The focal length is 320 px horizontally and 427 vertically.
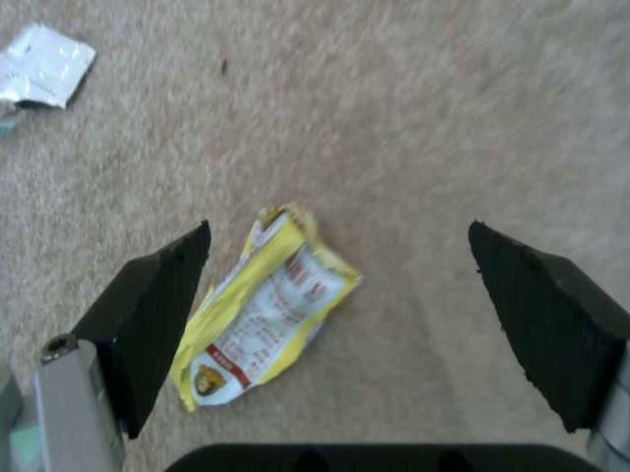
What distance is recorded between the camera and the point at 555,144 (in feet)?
0.53

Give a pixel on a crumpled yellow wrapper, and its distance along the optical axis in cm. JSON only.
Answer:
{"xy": [263, 307], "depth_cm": 17.3}

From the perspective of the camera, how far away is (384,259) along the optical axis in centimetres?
16.8

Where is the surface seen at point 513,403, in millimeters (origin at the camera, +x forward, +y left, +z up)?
(140, -87, -57)

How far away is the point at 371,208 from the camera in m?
0.18

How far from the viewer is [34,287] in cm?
21.9

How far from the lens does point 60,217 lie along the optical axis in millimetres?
228

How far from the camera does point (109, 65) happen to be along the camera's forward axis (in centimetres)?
25.3

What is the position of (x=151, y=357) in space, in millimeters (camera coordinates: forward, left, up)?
(85, 44, -25)

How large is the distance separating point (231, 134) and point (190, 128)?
3.3 centimetres

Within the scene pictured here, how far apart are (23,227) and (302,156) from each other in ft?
0.70

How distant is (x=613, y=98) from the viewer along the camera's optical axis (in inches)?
6.32

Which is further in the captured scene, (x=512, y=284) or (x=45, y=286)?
(x=45, y=286)

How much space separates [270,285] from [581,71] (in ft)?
0.60

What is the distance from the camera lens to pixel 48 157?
0.805ft

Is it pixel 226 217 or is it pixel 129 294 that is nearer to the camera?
pixel 129 294

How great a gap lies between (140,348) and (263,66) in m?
0.17

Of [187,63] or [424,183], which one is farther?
[187,63]
